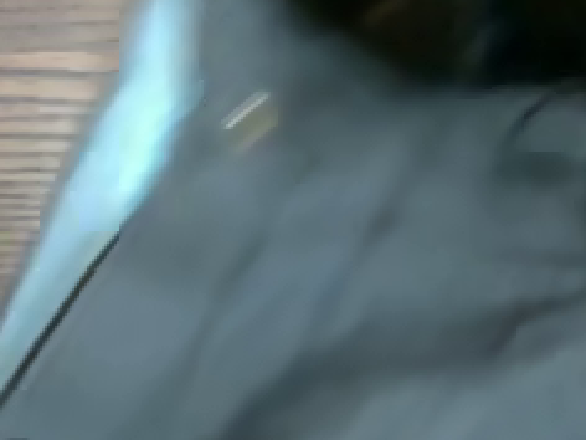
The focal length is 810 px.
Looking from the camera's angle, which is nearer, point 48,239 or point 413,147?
point 48,239

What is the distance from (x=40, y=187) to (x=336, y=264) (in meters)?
0.109

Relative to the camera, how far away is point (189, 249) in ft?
0.993

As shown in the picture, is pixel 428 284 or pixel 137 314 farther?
pixel 428 284

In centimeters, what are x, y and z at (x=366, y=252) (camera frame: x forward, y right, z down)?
(32.5, 3.0, 1.3)

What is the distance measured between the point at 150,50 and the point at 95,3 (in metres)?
0.024

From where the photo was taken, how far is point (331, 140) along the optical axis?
1.049 ft

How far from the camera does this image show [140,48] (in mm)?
301

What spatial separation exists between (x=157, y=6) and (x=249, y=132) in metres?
0.056

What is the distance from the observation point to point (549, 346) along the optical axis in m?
0.351

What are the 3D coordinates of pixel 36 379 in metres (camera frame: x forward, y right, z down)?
(0.286, -0.083, 0.052)

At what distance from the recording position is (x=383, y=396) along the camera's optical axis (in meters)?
0.324

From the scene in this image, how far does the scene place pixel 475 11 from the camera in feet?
0.730

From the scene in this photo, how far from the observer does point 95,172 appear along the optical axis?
29.5cm

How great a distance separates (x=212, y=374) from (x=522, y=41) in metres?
0.161

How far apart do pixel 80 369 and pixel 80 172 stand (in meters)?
0.067

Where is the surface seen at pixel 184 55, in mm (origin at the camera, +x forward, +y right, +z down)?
(306, -38, -60)

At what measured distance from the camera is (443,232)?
33.6cm

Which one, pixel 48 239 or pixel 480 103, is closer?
pixel 48 239

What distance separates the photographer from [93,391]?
0.291 meters

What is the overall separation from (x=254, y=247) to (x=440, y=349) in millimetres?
90
